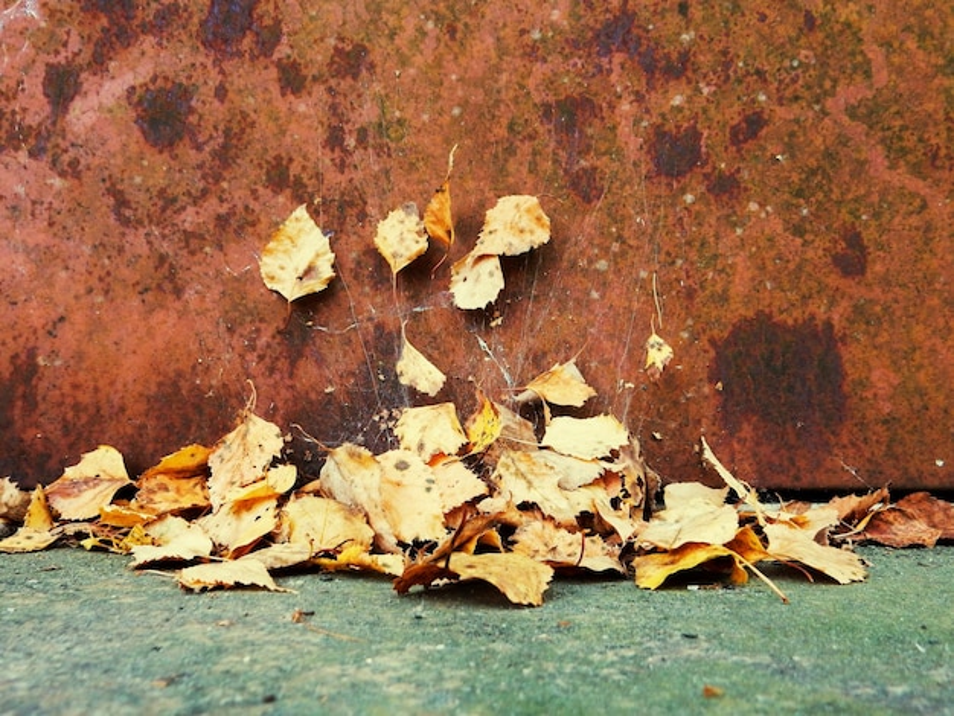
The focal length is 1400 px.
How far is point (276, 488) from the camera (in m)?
0.557
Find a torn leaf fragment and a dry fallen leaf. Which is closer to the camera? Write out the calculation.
Torn leaf fragment: pixel (297, 258), depth ≈ 58.2 cm
Dry fallen leaf: pixel (488, 570), depth ≈ 45.0 cm
Compare the depths: 45.0 < 58.2
Answer: dry fallen leaf
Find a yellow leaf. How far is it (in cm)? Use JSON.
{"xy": [227, 575], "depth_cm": 47.4}
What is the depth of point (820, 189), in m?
0.566
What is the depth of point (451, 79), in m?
0.581
